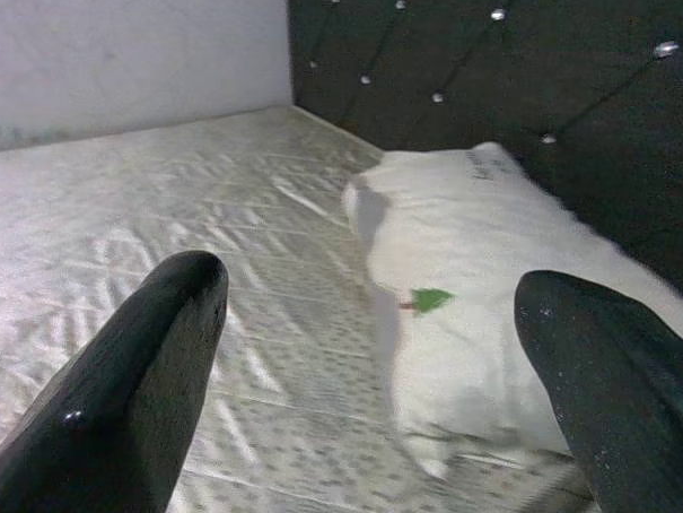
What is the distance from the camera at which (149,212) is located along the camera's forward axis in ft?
2.982

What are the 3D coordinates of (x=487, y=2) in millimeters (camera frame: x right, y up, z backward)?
(263, 458, -820)

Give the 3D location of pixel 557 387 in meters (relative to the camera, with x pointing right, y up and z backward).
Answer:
(0.041, -0.025, -0.088)

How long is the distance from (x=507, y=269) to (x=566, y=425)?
432mm

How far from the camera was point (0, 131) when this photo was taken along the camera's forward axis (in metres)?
1.175

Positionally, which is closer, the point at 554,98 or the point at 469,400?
the point at 469,400

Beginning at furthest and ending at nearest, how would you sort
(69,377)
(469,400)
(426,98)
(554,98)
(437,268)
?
(426,98) > (554,98) > (437,268) > (469,400) > (69,377)

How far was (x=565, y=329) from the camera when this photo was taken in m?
0.084

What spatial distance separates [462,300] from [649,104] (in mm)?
445

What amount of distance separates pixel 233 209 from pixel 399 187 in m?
0.381

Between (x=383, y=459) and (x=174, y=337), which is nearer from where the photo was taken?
(x=174, y=337)

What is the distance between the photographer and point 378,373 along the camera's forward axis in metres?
0.569

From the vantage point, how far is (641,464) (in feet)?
0.213

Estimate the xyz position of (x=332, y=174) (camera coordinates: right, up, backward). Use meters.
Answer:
(-0.022, 0.191, -1.072)

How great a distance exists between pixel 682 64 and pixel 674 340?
0.721 m

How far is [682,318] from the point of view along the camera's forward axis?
44.5cm

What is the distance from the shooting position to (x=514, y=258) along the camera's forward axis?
50.6 centimetres

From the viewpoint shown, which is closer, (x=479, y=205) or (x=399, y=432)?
(x=399, y=432)

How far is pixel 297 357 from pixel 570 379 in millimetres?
527

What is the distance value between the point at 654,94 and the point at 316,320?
1.883 ft

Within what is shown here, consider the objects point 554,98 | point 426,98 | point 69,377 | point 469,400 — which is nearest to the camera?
point 69,377

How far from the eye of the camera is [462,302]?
18.89 inches

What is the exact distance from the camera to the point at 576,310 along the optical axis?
8.1cm
